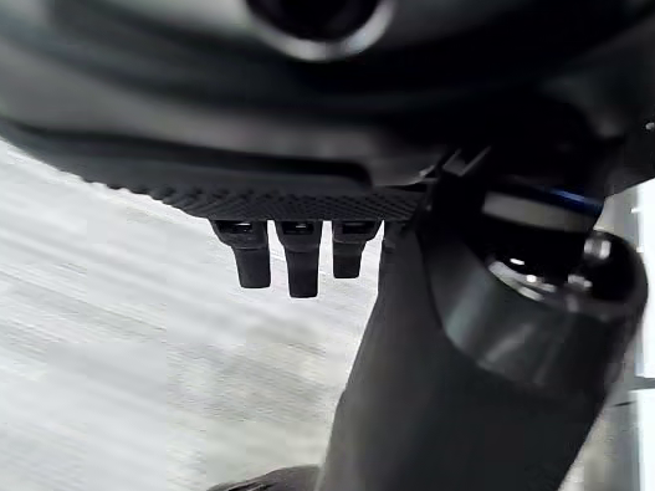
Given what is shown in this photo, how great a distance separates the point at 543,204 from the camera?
63mm

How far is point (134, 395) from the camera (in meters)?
0.571

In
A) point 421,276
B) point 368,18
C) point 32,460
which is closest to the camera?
point 368,18

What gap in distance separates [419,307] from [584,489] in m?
0.747

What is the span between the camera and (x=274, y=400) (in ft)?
1.909

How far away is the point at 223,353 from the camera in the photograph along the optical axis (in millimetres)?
600

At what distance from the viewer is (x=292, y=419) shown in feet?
1.886

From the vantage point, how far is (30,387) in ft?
1.848

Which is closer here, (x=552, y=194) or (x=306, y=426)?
(x=552, y=194)

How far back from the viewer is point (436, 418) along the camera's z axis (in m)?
0.065

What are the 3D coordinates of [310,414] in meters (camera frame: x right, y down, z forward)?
(-0.027, 0.263, 0.579)

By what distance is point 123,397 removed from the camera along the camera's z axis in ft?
1.865

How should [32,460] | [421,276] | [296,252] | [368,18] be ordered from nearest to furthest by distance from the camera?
[368,18] < [421,276] < [296,252] < [32,460]

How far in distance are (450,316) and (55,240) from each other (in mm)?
747

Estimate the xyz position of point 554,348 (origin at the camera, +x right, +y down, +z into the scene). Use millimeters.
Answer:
(34, 15, 54)

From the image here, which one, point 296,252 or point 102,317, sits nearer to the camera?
point 296,252

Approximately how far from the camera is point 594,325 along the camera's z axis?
0.174 feet

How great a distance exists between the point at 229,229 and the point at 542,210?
0.084m

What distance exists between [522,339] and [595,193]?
0.029 metres

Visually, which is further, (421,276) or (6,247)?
(6,247)

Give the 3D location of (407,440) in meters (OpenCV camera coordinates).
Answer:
(0.015, 0.037, 0.071)

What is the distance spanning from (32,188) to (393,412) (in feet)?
2.631

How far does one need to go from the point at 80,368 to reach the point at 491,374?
2.215 feet
